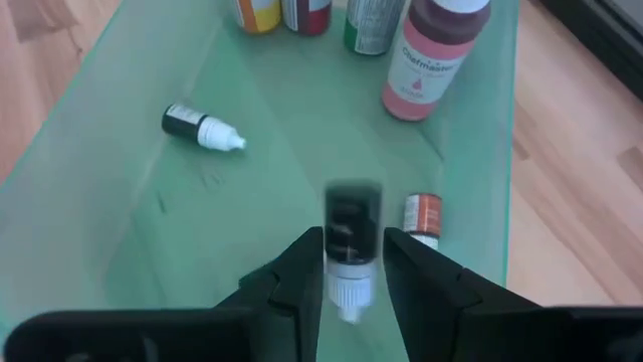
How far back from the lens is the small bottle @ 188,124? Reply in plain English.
Roughly 0.184 meters from the viewpoint.

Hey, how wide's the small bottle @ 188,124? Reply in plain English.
I'd put it at 0.017 meters.

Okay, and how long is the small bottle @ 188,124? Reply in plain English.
Best guess, 0.050 meters.

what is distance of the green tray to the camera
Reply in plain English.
Roughly 0.184 meters.

